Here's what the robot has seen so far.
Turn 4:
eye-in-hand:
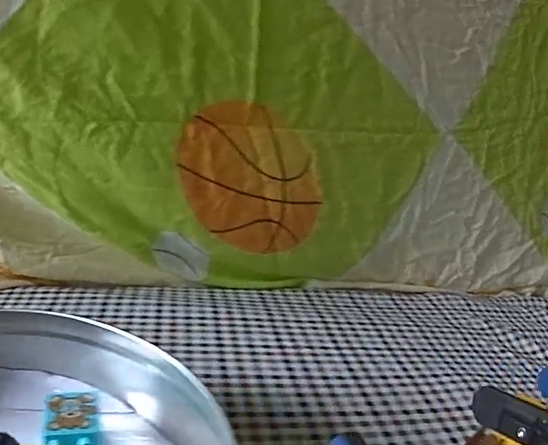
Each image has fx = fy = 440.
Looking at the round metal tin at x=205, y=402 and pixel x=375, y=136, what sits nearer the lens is the round metal tin at x=205, y=402.
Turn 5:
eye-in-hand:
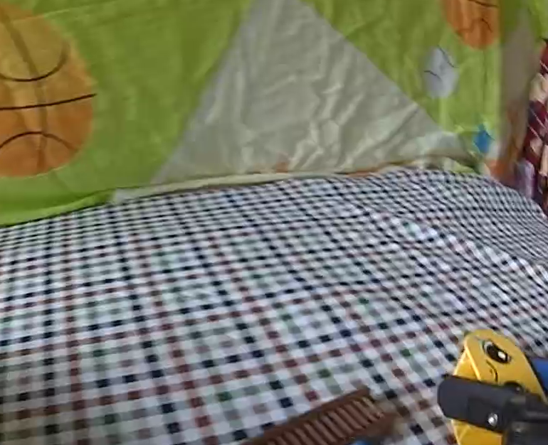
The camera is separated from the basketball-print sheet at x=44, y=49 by 28.4cm.
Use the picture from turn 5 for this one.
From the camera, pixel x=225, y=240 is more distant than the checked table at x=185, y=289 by 6.3cm.
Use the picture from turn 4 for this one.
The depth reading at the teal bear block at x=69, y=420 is 18.7cm.
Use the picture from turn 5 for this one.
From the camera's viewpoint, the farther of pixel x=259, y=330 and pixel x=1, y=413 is pixel x=259, y=330.
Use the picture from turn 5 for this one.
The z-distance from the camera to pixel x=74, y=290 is 26.0cm.
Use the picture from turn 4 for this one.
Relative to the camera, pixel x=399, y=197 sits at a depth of 49.5cm.
